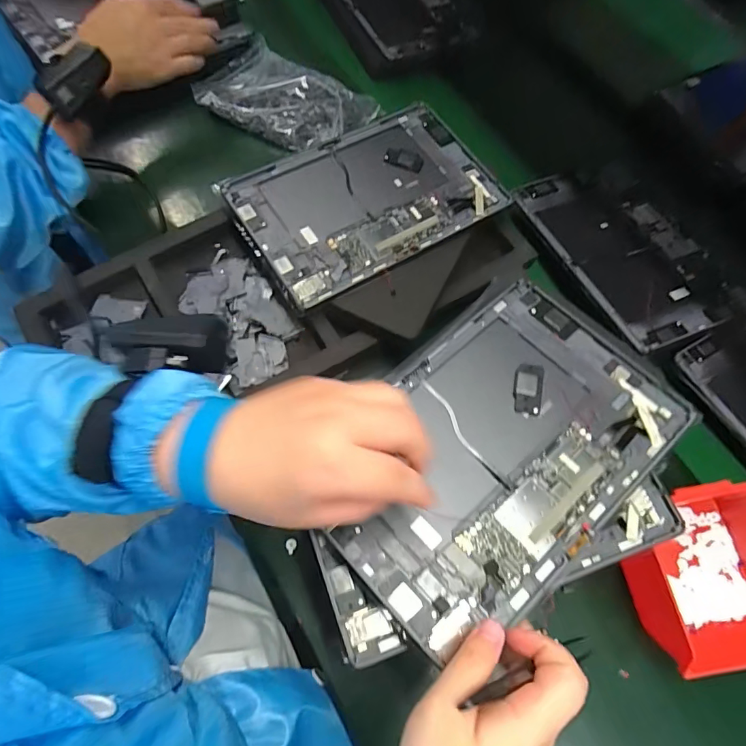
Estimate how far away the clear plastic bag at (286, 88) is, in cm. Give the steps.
Edge pixels: (192, 86), (380, 110)
True size: about 24.0 cm
Apparent size = sqrt((380 - 192)^2 + (110 - 86)^2) = 190 px
Focal length: about 450 px
Depth = focal length * true size / apparent size = 450 * 24.0 / 190 = 56.8 cm
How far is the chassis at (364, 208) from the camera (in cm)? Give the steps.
Edge pixels: (254, 254), (462, 145)
True size: about 24.3 cm
Apparent size = sqrt((462 - 254)^2 + (254 - 145)^2) = 235 px
Depth = focal length * true size / apparent size = 450 * 24.3 / 235 = 46.5 cm
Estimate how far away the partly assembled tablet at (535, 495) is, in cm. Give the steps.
Edge pixels: (630, 348), (375, 603)
True size: about 25.5 cm
Apparent size = sqrt((630 - 375)^2 + (603 - 348)^2) = 361 px
Depth = focal length * true size / apparent size = 450 * 25.5 / 361 = 31.8 cm
